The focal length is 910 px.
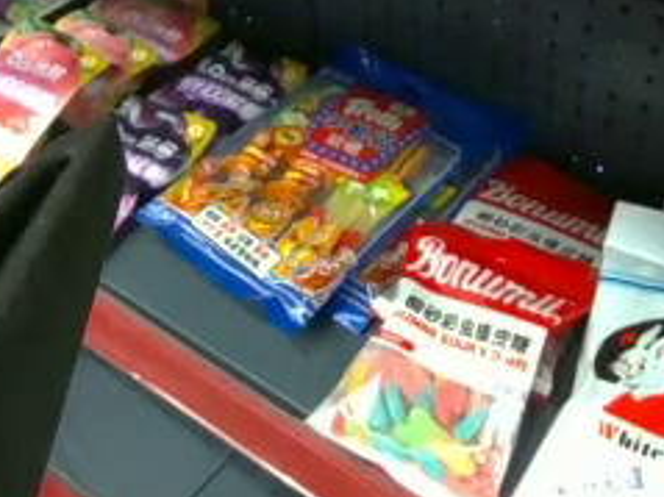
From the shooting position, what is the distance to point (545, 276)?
57.2 cm

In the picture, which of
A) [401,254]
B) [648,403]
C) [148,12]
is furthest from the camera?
[148,12]

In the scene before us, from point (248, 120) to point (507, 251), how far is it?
0.840 feet

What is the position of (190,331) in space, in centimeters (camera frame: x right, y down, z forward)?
(-9.0, 5.4, 62.1)

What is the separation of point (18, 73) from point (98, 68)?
0.229 ft

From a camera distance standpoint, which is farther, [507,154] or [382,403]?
[507,154]

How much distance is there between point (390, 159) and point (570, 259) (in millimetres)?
159

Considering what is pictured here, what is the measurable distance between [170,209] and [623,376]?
0.327 m

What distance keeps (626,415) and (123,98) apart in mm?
487

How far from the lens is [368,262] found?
2.052 feet

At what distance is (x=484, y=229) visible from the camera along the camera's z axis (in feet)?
2.062

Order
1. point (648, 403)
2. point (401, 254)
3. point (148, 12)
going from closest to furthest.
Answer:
point (648, 403) < point (401, 254) < point (148, 12)

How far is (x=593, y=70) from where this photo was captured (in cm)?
62.5

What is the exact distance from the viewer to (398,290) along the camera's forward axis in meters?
0.586

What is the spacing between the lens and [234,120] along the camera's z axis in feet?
2.431

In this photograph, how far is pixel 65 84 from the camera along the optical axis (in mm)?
759

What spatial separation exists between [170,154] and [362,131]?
0.150 m

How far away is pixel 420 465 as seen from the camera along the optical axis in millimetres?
532

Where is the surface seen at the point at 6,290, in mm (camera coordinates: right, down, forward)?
(-32, 4, 96)

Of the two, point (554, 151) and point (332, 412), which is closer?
point (332, 412)

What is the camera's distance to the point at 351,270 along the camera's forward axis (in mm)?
617

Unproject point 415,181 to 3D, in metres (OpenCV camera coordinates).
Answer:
(0.062, -0.048, 0.655)

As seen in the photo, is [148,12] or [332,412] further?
[148,12]
